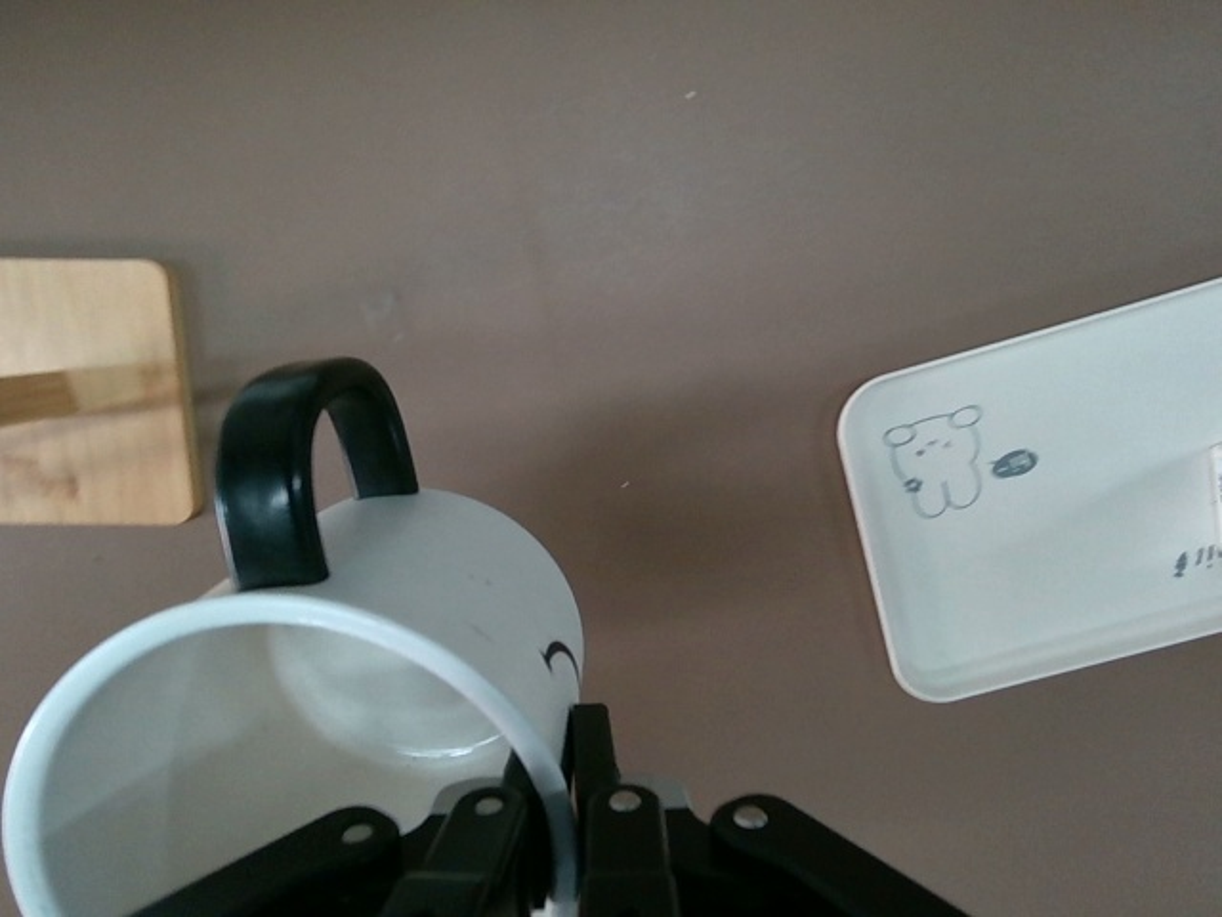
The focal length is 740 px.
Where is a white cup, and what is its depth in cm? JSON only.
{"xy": [287, 698], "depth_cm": 19.1}
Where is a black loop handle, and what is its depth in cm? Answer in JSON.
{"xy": [264, 457], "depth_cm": 12.1}
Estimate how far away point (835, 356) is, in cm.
44.6
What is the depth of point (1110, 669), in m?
0.49
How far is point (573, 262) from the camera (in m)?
0.44
